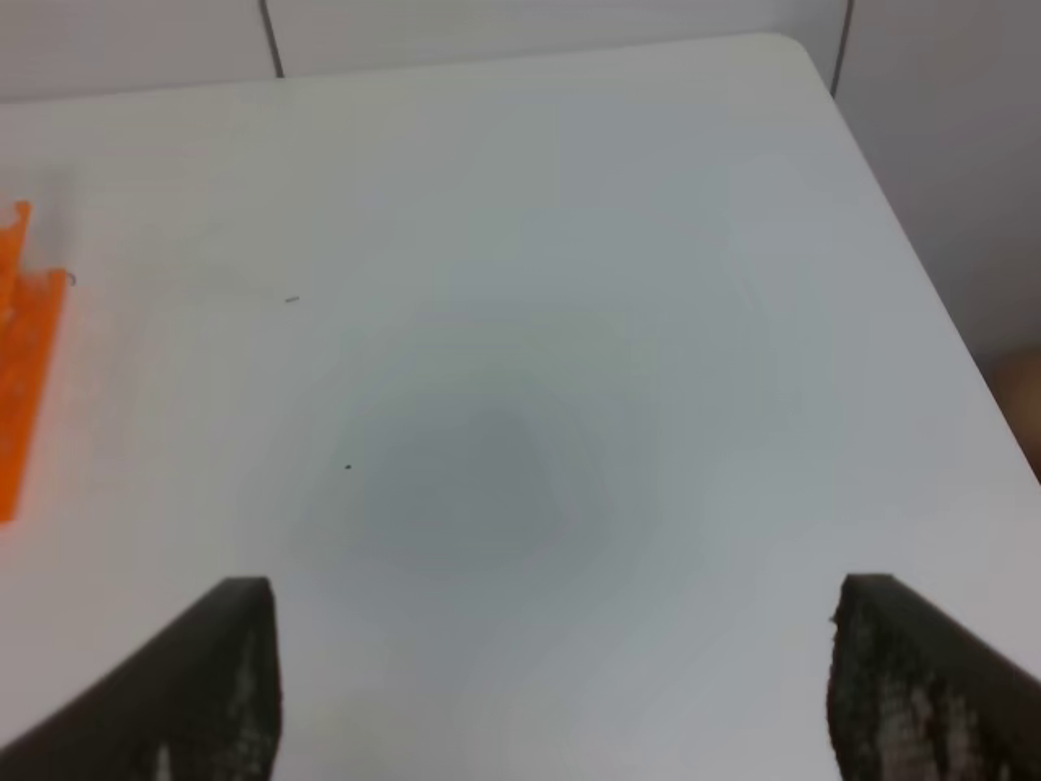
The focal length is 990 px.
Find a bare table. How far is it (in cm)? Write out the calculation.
Position in the image: (537, 326)
Opposite edges: (43, 408), (996, 408)
Size in the image = 996 - 43 = 953 px
Actual size ≈ 46.5 cm
Distance from the camera = focal length * actual size / size in the image = 990 * 46.5 / 953 = 48.3 cm
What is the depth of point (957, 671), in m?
0.092
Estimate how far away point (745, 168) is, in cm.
60.6
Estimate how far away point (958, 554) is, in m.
0.425
